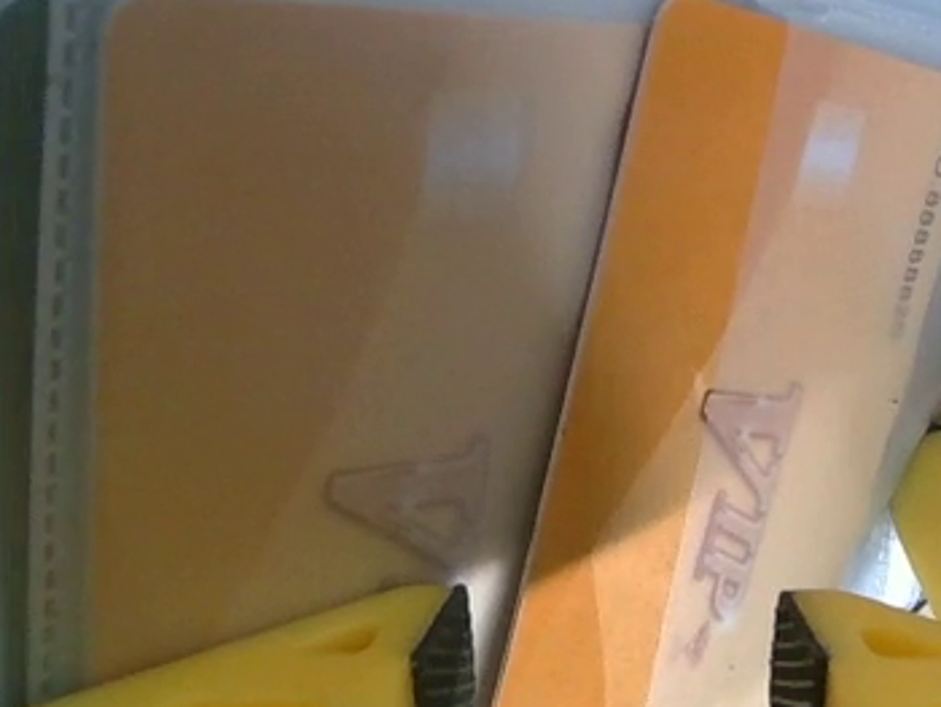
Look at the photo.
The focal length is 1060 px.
Query: With x growing to the right, is centre_x minus the tan credit card located at column 794, row 173's x greater than zero?
Result: No.
Query: Which half of the frame is the better place to drop a tool that must not touch the tan credit card located at column 794, row 173, left or right?
Result: Left.
